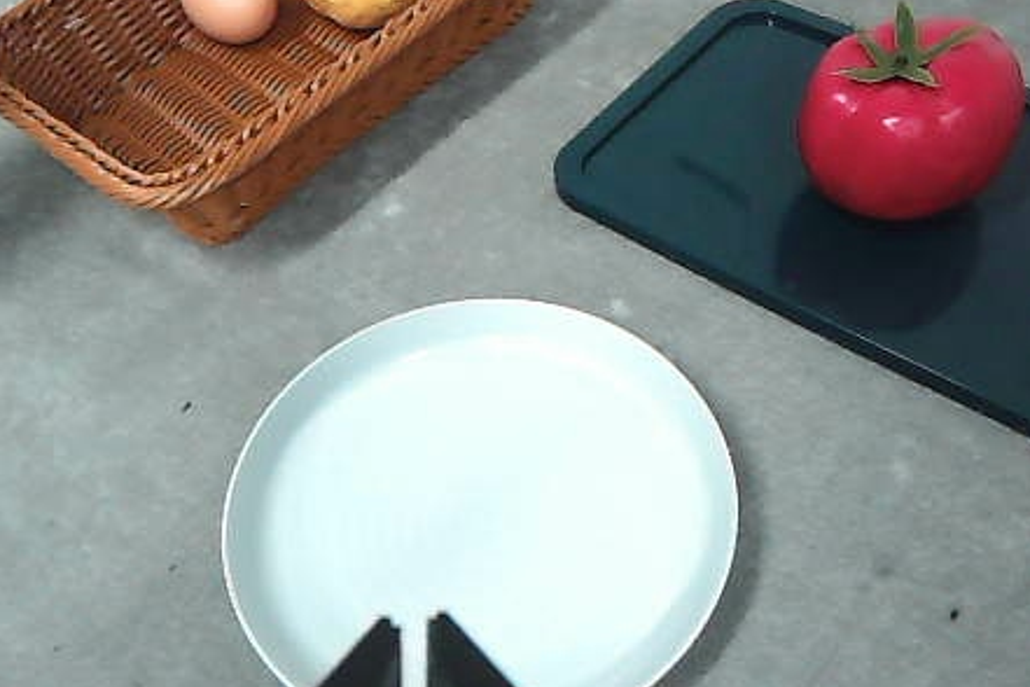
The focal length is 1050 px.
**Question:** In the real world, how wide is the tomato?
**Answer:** Approximately 7.7 cm.

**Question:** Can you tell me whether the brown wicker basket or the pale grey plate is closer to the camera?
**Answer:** The pale grey plate.

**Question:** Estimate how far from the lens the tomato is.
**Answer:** Approximately 38.9 cm.

